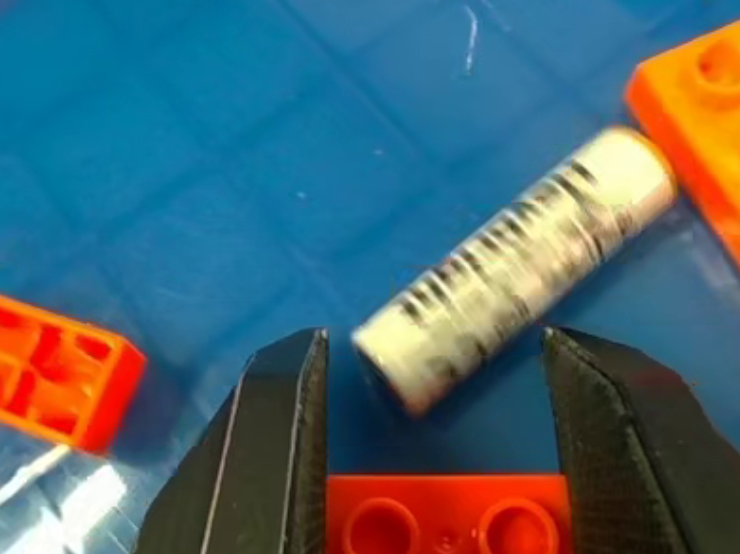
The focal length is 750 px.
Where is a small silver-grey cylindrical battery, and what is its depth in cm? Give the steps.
Location: (517, 265)
Edge pixels: (382, 376), (658, 151)
Apparent size = sqrt((658 - 382)**2 + (376 - 151)**2) = 356 px
True size ~ 5.3 cm
Depth = focal length * true size / apparent size = 750 * 5.3 / 356 = 11.2 cm
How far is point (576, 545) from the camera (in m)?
0.08
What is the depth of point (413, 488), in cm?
9.7
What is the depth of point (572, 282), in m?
0.11
